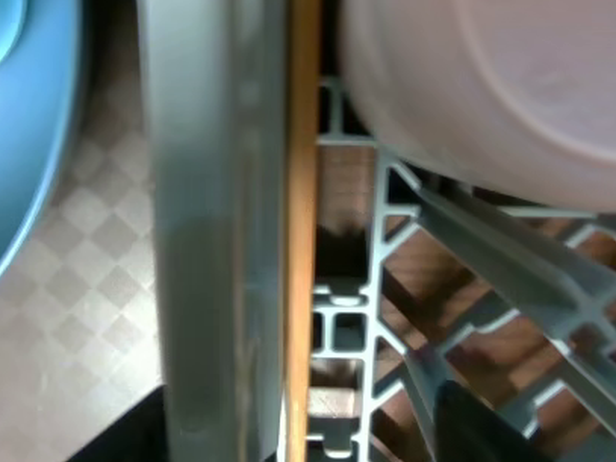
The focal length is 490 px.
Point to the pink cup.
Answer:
(574, 79)

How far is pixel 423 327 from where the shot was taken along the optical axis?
169 mm

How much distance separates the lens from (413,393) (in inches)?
5.82

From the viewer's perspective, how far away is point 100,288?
15.8 cm

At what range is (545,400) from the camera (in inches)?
6.82

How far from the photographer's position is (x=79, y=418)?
17.0 centimetres

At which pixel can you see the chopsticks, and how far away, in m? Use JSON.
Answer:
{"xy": [301, 202], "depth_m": 0.128}

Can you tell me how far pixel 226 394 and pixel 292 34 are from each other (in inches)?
3.41

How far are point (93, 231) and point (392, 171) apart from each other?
0.094 metres

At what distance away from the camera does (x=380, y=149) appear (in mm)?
136

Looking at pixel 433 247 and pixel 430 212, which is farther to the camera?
pixel 433 247

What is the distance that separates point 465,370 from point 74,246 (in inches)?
5.44

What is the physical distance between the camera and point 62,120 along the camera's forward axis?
100 mm

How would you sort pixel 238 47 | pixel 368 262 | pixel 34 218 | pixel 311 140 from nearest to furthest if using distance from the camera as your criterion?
pixel 238 47 → pixel 34 218 → pixel 311 140 → pixel 368 262

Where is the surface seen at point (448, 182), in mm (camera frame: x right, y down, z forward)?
(38, -13, 135)

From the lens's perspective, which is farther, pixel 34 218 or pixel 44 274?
pixel 44 274

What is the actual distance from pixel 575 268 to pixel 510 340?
10.5 centimetres

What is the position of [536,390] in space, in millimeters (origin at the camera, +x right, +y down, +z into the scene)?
(77, 53, 164)

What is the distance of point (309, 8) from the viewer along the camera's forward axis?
0.118 metres
